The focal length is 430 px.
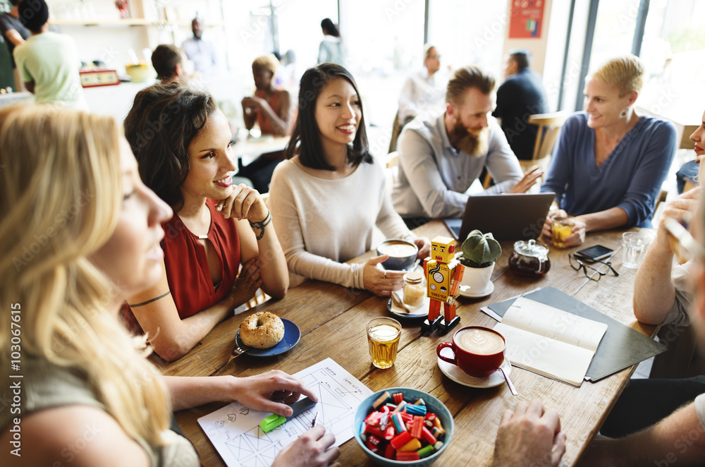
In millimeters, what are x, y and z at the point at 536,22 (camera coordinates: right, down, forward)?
(2027, -2314, 4711)

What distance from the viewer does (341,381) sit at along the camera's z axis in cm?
98

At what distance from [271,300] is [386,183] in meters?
0.91

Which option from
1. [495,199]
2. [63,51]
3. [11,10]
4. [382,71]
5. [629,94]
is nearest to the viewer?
[495,199]

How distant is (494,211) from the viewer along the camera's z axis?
1.61 metres

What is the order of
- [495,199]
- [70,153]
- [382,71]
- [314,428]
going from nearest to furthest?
[70,153] → [314,428] → [495,199] → [382,71]

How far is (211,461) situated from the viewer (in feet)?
2.60

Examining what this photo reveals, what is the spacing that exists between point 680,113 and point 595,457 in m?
2.55

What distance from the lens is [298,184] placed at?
172 centimetres

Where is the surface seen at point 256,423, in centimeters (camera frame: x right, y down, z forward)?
(-20, 39, 88)

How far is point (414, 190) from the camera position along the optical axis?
7.33 feet

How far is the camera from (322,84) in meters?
1.73

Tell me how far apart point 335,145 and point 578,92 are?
14.0 feet

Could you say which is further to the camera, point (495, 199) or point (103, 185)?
point (495, 199)

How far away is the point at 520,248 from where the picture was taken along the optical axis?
149 cm

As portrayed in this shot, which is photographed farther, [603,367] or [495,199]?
[495,199]

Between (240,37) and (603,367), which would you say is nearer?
(603,367)

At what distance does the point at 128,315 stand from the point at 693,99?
3816mm

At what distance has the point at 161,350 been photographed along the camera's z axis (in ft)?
3.56

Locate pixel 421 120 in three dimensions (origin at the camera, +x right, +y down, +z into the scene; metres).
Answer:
(0.38, -0.62, 2.36)

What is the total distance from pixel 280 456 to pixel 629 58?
7.42ft

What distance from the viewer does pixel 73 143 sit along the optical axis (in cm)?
58

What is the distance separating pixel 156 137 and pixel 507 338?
111cm
